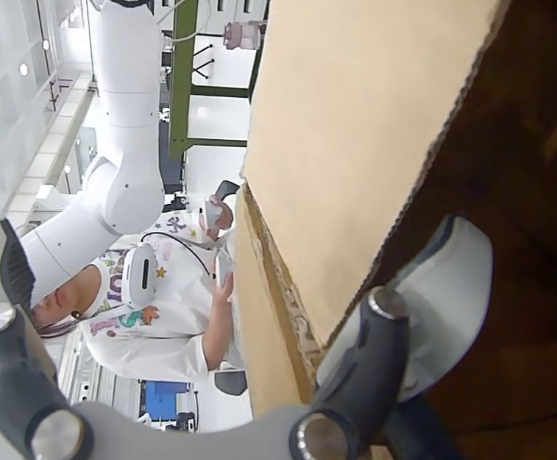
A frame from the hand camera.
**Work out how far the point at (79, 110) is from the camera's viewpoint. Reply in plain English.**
Somewhere near 594.4 cm.

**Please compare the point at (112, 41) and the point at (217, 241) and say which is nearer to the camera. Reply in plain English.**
The closer one is the point at (112, 41).

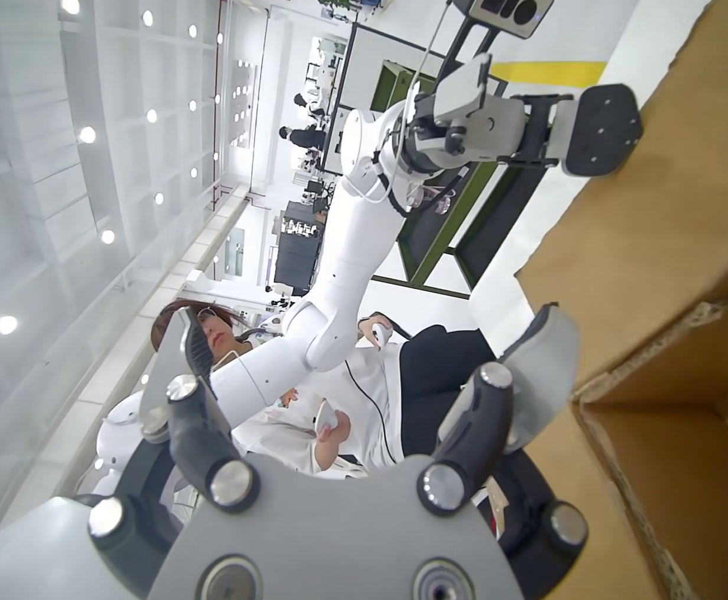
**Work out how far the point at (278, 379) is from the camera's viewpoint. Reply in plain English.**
Somewhere near 42.6 cm.

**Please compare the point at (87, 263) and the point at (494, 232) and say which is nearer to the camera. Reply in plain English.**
The closer one is the point at (494, 232).

